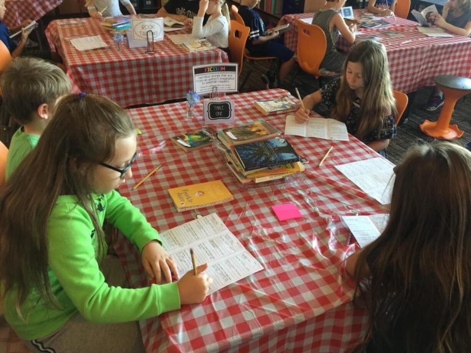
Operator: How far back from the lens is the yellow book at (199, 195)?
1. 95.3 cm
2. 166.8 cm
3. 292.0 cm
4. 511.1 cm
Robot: 2
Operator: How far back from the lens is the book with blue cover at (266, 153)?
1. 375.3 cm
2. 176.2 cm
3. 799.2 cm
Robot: 2
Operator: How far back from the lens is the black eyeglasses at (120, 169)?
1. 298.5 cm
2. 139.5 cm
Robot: 2
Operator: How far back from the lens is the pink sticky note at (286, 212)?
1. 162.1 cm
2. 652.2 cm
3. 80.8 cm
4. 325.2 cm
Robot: 1
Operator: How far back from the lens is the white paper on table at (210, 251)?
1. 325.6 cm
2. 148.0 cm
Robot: 2
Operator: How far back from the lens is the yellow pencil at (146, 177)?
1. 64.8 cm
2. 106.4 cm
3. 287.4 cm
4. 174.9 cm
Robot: 4
